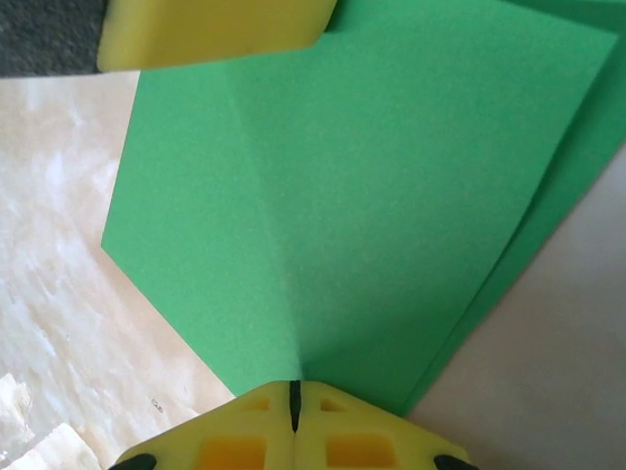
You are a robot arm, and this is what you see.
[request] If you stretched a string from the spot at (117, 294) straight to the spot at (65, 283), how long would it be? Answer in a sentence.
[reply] In the real scene, the spot at (117, 294) and the spot at (65, 283) are separated by 0.032 metres, point to point.
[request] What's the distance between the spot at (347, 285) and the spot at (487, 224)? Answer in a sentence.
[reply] A string stretched from the spot at (347, 285) to the spot at (487, 224) would measure 0.027 metres.
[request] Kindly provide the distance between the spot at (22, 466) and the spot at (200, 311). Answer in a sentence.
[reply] Measured point to point, the spot at (22, 466) and the spot at (200, 311) are 0.175 metres apart.
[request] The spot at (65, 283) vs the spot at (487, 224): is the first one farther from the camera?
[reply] yes
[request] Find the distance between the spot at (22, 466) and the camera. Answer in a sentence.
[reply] Seen from the camera, the spot at (22, 466) lies at a depth of 0.204 metres.
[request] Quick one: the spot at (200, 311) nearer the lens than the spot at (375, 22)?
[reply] no
